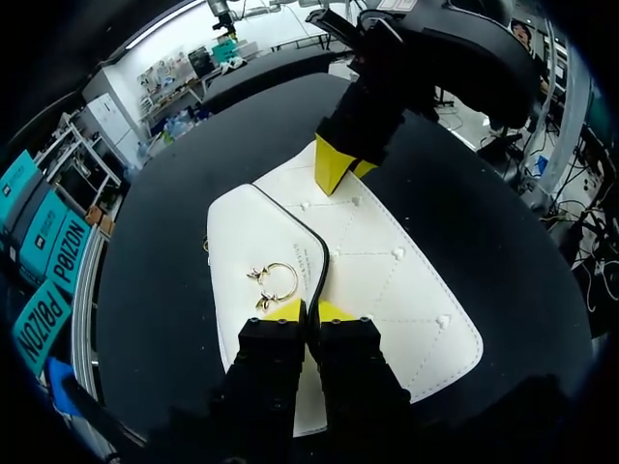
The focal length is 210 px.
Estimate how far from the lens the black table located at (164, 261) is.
I'd say 8.8 in.

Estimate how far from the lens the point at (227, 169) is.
I'd say 11.6 in.

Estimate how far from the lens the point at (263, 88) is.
I'd say 30.9 in.

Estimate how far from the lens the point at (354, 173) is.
I'd say 6.3 in.

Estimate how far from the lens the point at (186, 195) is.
I'd say 11.5 in.

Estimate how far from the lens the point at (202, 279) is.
I'd say 7.6 in.

